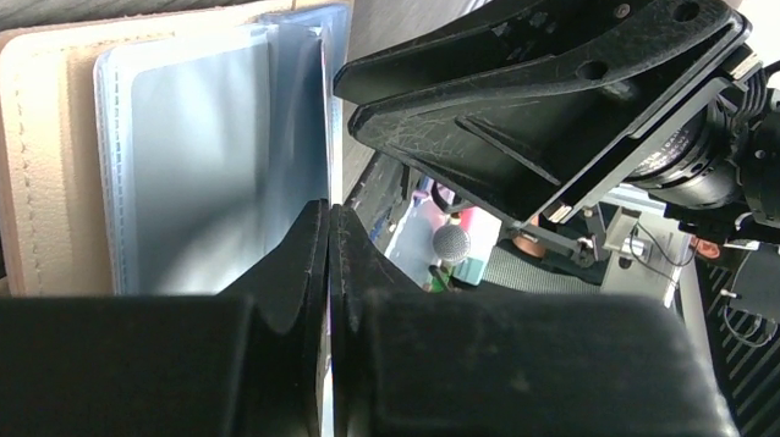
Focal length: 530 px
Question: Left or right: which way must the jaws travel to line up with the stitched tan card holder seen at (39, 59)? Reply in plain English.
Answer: Easy: left.

